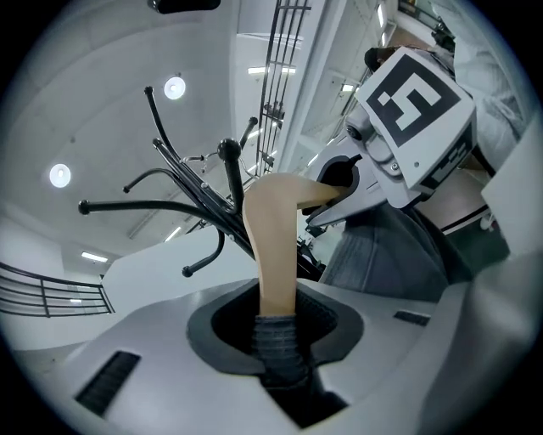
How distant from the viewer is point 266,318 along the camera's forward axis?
0.077m

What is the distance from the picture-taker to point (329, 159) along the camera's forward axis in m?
0.136

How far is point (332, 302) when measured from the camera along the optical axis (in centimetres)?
6.3

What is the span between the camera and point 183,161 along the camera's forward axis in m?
0.231

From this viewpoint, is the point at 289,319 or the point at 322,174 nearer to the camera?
the point at 289,319

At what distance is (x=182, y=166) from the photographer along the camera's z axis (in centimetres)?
22.7

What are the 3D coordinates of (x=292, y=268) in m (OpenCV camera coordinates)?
(0.016, 0.040, 0.097)

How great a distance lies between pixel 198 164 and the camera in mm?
4620

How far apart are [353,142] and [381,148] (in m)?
0.035

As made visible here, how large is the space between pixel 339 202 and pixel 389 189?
0.052 m

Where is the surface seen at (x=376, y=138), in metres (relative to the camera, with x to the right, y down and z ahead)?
(0.087, -0.066, 0.079)

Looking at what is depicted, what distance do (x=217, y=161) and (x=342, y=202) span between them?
20.228ft

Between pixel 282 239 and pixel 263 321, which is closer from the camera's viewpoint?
pixel 263 321

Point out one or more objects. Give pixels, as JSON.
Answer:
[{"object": "garment", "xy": [382, 256]}]

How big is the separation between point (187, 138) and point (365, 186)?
526.0 centimetres

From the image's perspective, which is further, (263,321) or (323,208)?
(323,208)

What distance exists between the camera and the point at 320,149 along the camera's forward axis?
115.49 inches

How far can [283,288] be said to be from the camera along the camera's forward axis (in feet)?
0.294
